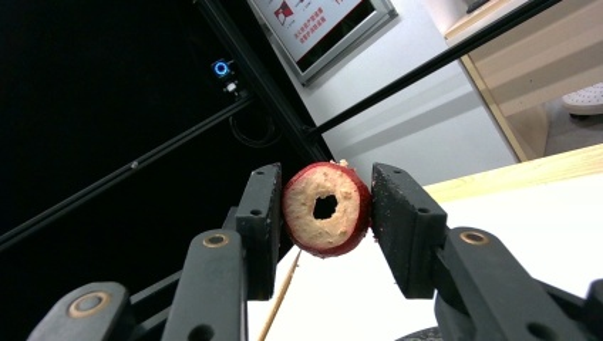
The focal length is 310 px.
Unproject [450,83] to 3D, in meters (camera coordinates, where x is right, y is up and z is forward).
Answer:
(0.651, 0.383, 1.333)

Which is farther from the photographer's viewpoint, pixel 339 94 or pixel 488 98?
pixel 339 94

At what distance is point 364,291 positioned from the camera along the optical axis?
1.134 feet

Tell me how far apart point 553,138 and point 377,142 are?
883 mm

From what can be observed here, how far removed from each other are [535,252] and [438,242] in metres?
0.245

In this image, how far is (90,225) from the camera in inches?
41.56

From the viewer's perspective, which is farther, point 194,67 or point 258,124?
point 258,124

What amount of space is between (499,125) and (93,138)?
1.637 m

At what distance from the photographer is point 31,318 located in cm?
93.3

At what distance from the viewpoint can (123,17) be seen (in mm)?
1243

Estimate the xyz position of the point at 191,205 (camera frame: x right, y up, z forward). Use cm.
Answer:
(-45.1, -14.1, 127.8)

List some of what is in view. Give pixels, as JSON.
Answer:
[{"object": "red fruit slice", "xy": [326, 208]}]

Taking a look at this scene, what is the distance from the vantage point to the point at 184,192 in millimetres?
1268

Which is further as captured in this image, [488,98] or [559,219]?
[488,98]

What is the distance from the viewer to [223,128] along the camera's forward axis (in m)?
1.436

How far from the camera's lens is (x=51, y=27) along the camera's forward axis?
1.097 metres

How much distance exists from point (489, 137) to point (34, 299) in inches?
70.02

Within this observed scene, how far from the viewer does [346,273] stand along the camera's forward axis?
0.401 meters
